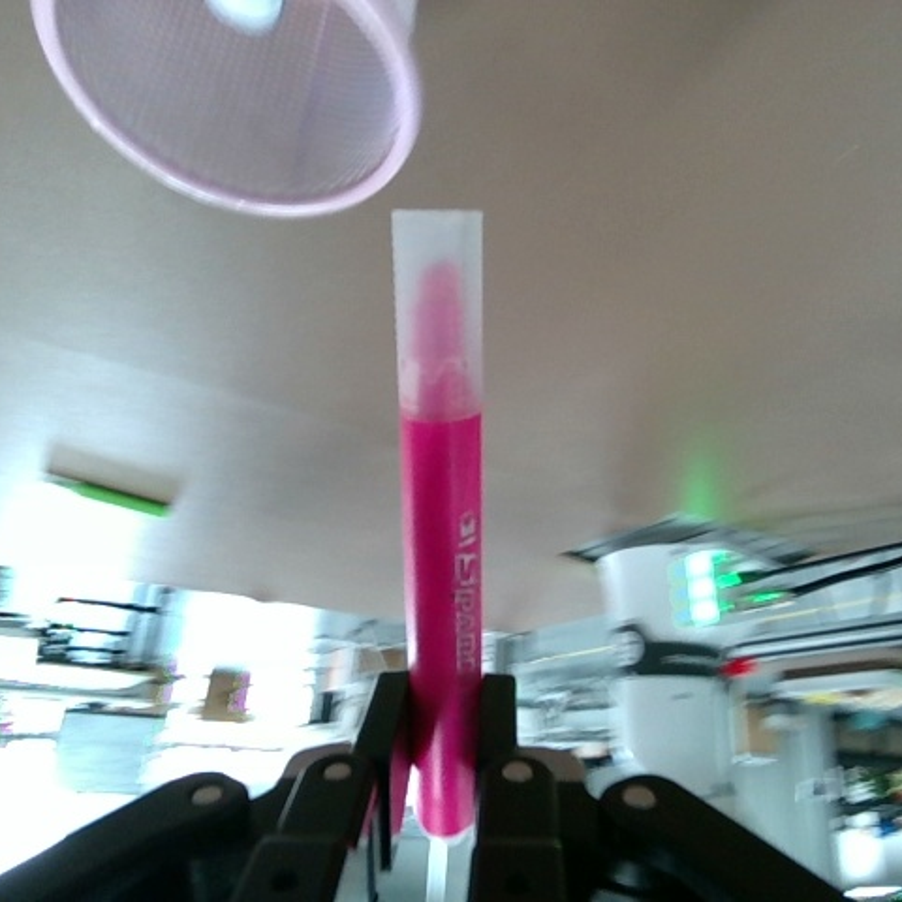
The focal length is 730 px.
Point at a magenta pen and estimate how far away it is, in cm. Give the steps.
Position in the image: (440, 564)
Opposite edges: (403, 526), (482, 526)
Size in pixels = 482 - 403 = 79 px
Real size ~ 1.5 cm
Depth = focal length * real size / size in pixels = 730 * 1.5 / 79 = 13.9 cm
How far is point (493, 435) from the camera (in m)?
0.586
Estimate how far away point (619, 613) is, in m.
0.816
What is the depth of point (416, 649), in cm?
14.1
